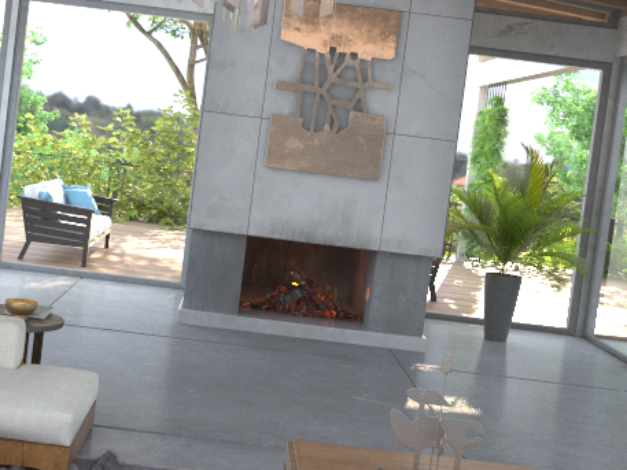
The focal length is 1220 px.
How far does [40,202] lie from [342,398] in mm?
5133

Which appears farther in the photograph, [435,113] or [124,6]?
[124,6]

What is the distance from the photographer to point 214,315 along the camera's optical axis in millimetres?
9743

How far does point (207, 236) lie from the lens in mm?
9822

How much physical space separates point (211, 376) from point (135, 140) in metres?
4.45

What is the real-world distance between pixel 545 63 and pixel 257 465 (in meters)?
7.11

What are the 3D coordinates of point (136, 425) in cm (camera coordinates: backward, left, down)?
(-628, 92, 99)

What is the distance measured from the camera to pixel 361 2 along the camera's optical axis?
9.61 meters

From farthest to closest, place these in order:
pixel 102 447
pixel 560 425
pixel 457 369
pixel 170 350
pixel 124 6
pixel 124 6, pixel 457 369, pixel 170 350, pixel 560 425, pixel 102 447

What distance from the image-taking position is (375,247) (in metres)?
9.78

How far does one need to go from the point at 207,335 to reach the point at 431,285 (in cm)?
332

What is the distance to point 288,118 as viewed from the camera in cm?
961

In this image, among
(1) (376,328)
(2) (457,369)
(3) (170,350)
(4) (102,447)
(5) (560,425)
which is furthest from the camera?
(1) (376,328)

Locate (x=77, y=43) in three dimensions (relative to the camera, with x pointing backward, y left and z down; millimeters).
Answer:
(-11611, 2278, -1855)

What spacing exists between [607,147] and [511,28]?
149 centimetres

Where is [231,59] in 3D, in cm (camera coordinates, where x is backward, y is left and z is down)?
(-958, 65, -139)

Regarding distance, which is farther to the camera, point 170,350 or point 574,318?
point 574,318

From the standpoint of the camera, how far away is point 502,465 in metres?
5.02

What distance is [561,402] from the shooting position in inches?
334

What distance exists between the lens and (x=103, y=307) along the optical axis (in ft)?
32.9

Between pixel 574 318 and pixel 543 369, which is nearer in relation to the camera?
pixel 543 369

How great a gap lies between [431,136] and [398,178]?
427mm

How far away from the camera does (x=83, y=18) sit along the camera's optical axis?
1160 cm
